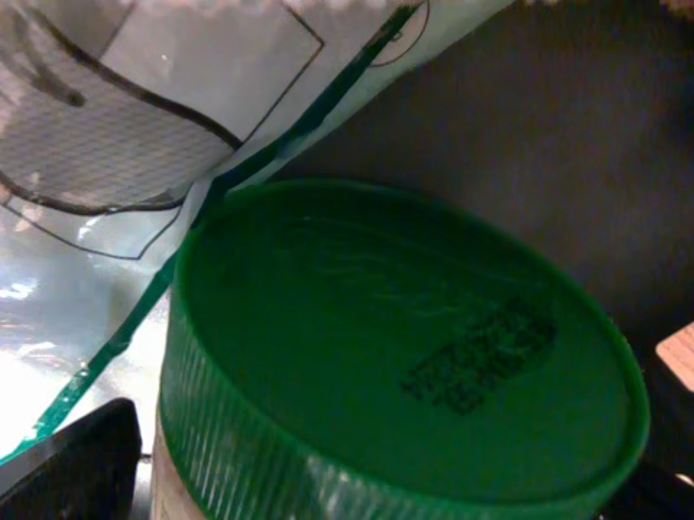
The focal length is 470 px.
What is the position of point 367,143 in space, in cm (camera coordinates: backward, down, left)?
(-8.4, -2.1, -0.4)

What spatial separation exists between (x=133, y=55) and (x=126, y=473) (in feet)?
0.262

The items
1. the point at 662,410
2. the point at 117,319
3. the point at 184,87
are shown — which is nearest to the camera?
the point at 184,87

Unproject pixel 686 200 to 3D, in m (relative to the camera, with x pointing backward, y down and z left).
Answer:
(-0.092, -0.012, -0.065)

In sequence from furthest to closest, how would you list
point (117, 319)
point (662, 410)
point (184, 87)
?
point (662, 410) > point (117, 319) > point (184, 87)

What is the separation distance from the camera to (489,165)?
0.088 metres

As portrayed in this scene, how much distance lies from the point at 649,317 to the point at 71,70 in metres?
0.113

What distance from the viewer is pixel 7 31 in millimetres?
45

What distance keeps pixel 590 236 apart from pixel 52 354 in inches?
3.99

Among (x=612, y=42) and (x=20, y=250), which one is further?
(x=612, y=42)

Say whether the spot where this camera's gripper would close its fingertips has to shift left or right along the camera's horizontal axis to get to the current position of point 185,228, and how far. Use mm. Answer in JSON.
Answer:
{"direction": "left", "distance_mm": 18}

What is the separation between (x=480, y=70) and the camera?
0.260 feet

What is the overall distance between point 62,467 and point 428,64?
0.086 meters

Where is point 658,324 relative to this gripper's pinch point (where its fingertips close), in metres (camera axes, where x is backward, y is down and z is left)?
(-0.005, -0.020, -0.070)

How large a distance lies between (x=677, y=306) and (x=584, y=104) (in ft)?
0.159

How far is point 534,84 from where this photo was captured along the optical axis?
8.1 cm

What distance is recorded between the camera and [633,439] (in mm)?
63

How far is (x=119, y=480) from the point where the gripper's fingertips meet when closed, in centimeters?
4.1

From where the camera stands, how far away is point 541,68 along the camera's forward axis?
8.0 centimetres

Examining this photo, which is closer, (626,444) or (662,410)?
(626,444)

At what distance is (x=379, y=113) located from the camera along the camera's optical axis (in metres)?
0.082

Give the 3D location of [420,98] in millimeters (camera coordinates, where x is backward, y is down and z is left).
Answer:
(-81, -28, -12)

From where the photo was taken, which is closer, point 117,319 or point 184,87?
point 184,87

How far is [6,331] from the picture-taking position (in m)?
0.068

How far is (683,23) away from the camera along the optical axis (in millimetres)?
78
